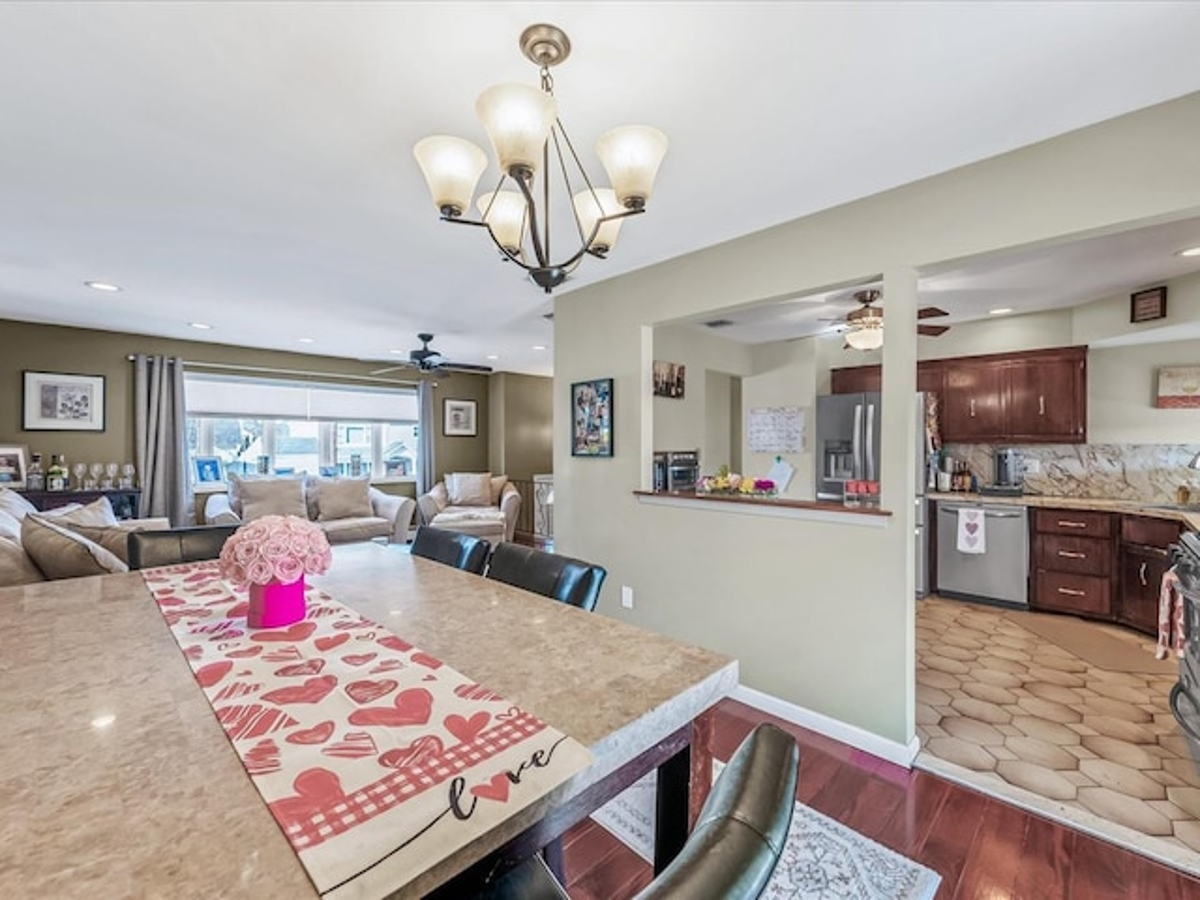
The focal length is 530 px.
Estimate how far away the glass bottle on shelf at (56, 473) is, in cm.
447.3
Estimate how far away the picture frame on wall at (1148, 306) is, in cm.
350.8
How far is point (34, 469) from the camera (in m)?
4.40
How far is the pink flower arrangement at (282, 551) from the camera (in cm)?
129.2
